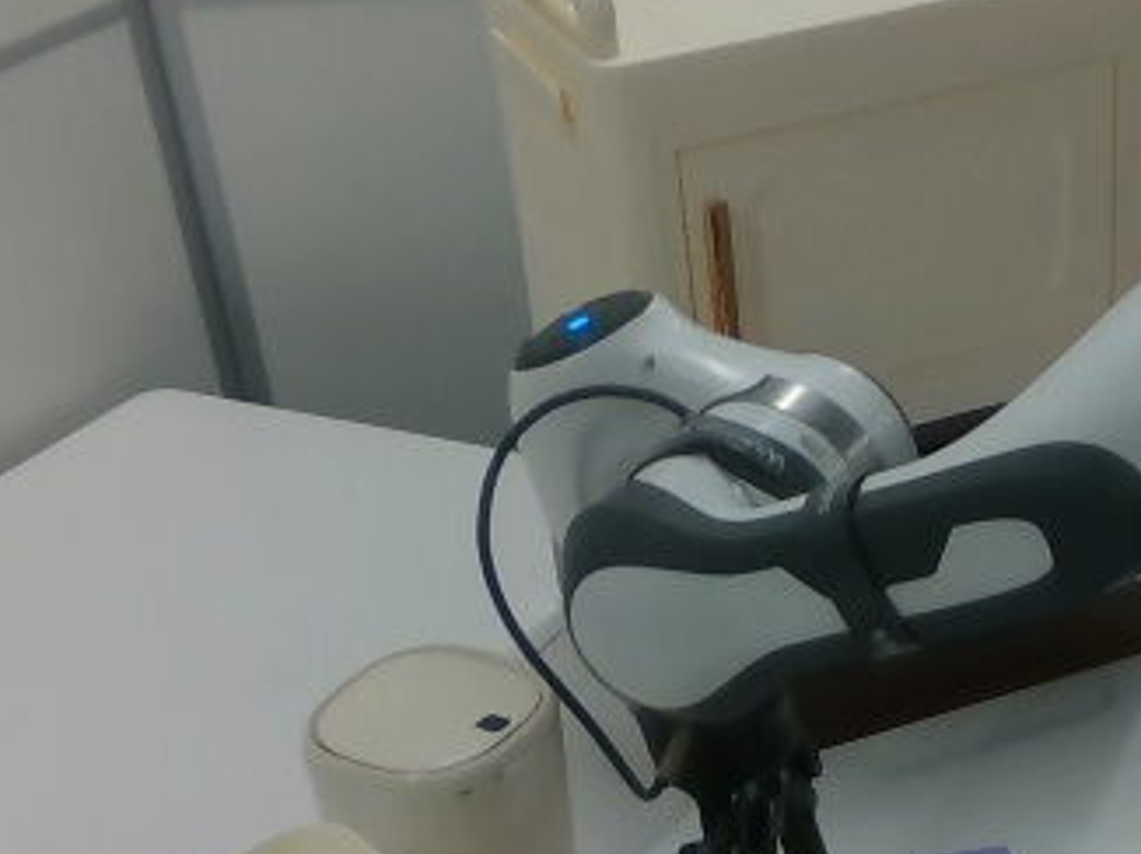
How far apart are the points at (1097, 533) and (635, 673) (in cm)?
19.9
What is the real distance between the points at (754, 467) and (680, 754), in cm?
20.3
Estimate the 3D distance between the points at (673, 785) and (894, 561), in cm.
28.9
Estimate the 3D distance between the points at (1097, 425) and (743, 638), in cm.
16.3
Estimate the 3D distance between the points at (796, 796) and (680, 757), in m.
0.098
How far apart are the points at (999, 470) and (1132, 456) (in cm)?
4.5
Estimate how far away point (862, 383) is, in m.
0.884
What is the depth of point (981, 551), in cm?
73.8
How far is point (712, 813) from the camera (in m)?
1.010
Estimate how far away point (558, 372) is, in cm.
89.0
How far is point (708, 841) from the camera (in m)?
1.000
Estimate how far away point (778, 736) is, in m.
1.003
